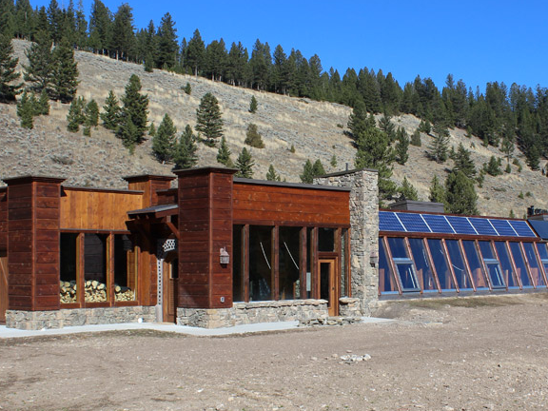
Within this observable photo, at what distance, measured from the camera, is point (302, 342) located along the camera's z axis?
15.8 m

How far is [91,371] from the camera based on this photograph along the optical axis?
12.1 m

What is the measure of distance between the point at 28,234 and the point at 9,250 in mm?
929

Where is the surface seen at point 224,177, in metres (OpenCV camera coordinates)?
(-1.32, -0.74, 19.39)

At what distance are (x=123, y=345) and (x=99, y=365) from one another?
2.83 meters

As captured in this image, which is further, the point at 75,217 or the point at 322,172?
the point at 322,172

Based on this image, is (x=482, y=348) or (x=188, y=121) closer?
(x=482, y=348)

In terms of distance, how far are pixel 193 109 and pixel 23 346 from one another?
63.6 meters

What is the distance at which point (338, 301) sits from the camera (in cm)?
2221

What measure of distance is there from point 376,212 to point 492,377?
11298mm

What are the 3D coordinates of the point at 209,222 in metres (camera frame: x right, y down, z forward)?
(-1.67, 0.44, 19.07)

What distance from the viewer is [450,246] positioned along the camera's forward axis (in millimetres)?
27645

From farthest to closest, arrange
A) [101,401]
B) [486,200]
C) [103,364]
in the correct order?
[486,200], [103,364], [101,401]

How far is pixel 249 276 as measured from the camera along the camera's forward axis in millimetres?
20163

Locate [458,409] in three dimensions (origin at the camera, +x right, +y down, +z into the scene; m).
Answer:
(2.53, 2.80, 9.90)

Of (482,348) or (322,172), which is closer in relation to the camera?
(482,348)

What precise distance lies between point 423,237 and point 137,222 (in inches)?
438

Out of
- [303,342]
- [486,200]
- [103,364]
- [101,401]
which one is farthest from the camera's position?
[486,200]

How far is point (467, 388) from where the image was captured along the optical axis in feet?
35.9

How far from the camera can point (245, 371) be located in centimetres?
1193

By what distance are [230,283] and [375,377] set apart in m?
8.35

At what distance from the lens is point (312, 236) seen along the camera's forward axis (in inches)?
854

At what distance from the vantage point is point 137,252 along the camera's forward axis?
21.2 meters
